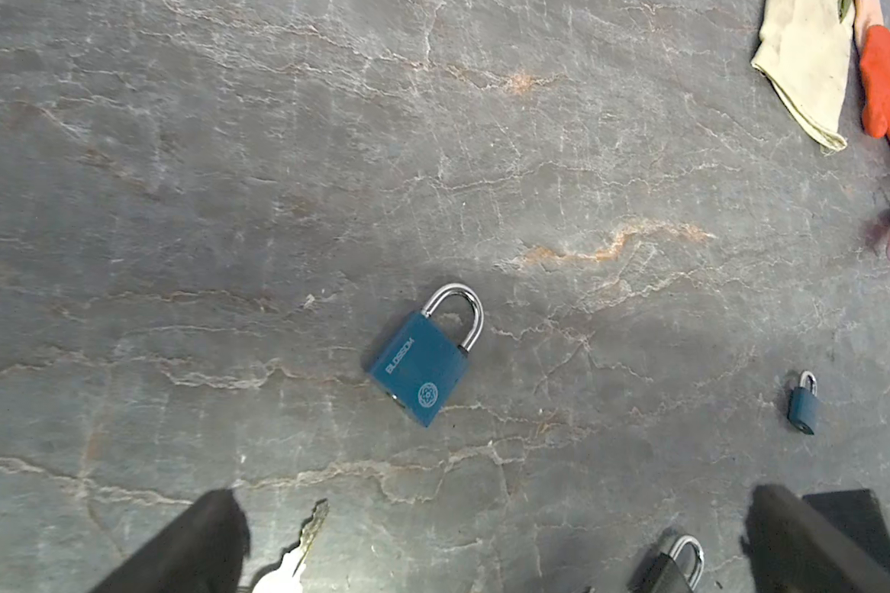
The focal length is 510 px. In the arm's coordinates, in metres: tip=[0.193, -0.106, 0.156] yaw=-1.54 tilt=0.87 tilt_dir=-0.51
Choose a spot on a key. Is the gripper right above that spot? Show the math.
Key: pixel (278, 586)
Spot straight below the gripper: (294, 439)
Error right in the picture: about -0.003 m
Error up in the picture: about -0.051 m
Picture right, in the arm's axes = (cos(yaw), sin(yaw)) = (cos(-1.54), sin(-1.54)) = (0.031, -1.000)
Picture up, in the arm's axes = (-sin(yaw), cos(yaw)) = (1.000, 0.031)
Move = error right * picture right + error up * picture up = -0.003 * (0.031, -1.000) + (-0.051) * (1.000, 0.031) = (-0.051, 0.001) m
New position = tip + move = (0.193, -0.106) + (-0.051, 0.001) = (0.142, -0.105) m
Distance to move = sqrt((-0.051)^2 + 0.001^2) = 0.051 m
Lined up (within 0.02 m)? 0.051 >= 0.02, so no
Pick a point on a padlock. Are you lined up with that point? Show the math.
Padlock: pixel (421, 363)
Spot straight below the gripper: (294, 439)
Error right in the picture: about 0.050 m
Error up in the picture: about 0.028 m
Picture right, in the arm's axes = (cos(yaw), sin(yaw)) = (cos(-1.54), sin(-1.54)) = (0.031, -1.000)
Picture up, in the arm's axes = (-sin(yaw), cos(yaw)) = (1.000, 0.031)
Move = error right * picture right + error up * picture up = 0.050 * (0.031, -1.000) + 0.028 * (1.000, 0.031) = (0.030, -0.049) m
New position = tip + move = (0.193, -0.106) + (0.030, -0.049) = (0.223, -0.155) m
Distance to move = sqrt(0.030^2 + (-0.049)^2) = 0.057 m
Lined up (within 0.02 m)? 0.057 >= 0.02, so no
